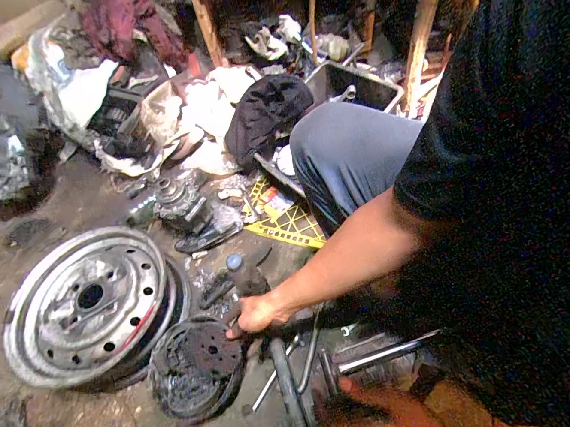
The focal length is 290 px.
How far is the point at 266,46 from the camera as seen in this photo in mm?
1020

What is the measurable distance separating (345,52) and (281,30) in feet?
0.815

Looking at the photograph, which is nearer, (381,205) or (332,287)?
(381,205)

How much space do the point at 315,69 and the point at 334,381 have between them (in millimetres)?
880

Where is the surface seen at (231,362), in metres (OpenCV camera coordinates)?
(-0.104, 0.289, 0.566)

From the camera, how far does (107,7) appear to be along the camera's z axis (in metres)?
0.736

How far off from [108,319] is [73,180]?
536 millimetres

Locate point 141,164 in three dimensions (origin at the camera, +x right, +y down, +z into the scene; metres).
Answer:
(-0.486, -0.167, 0.990)

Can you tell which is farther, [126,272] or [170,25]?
[170,25]

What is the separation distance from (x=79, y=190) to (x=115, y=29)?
19.47 inches

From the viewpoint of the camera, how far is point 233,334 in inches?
21.36

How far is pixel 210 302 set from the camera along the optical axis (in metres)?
0.734

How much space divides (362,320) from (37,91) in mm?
1218

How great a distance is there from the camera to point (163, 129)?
0.901 m

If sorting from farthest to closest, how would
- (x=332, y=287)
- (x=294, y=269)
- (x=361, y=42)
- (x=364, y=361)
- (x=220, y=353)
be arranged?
(x=361, y=42), (x=294, y=269), (x=364, y=361), (x=220, y=353), (x=332, y=287)

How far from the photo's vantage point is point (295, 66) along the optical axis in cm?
104.6

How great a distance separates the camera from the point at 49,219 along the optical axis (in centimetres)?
95.9

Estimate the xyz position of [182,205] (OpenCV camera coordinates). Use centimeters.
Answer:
(-27.0, -2.2, 76.9)

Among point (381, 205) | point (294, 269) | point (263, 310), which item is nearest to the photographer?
point (381, 205)

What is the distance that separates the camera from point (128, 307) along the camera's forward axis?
61.9 cm

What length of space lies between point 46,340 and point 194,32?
0.922 meters

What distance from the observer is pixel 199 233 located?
0.844m
